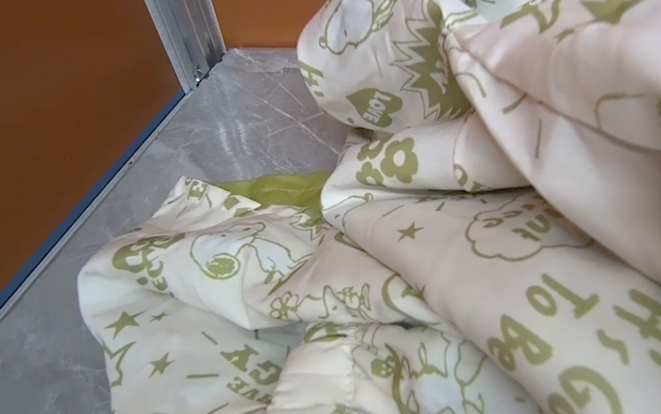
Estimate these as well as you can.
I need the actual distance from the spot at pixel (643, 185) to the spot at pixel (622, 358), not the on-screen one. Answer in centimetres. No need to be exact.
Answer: 3
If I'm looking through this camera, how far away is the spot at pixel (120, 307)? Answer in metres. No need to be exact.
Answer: 0.21
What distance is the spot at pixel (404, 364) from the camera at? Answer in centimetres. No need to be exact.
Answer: 13
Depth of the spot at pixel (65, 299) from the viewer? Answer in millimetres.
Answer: 259
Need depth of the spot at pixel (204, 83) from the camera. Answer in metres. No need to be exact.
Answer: 0.41
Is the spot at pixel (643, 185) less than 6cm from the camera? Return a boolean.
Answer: false
